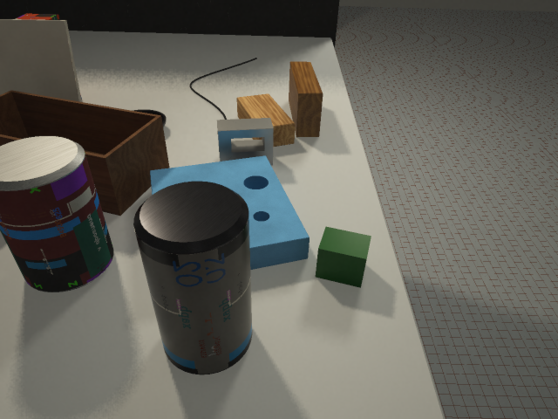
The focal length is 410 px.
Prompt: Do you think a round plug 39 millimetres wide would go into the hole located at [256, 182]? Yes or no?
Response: No.

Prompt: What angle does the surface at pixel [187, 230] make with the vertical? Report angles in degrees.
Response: Roughly 90°.

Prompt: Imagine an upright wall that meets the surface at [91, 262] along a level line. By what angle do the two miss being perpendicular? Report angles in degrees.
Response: Roughly 90°.

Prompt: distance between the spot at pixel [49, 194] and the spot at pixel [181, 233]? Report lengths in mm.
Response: Roughly 130 millimetres.

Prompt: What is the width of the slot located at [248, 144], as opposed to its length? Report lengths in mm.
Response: Roughly 18 millimetres.

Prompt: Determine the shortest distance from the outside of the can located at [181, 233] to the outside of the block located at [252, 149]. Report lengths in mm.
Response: Roughly 210 millimetres.

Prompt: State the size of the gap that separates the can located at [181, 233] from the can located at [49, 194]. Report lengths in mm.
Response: Roughly 83 millimetres.

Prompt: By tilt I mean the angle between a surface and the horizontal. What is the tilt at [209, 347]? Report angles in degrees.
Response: Roughly 90°.

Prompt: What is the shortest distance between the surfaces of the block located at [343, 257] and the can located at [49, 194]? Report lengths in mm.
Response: Roughly 181 millimetres.

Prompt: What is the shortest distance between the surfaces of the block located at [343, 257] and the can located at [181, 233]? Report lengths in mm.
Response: Roughly 73 millimetres.

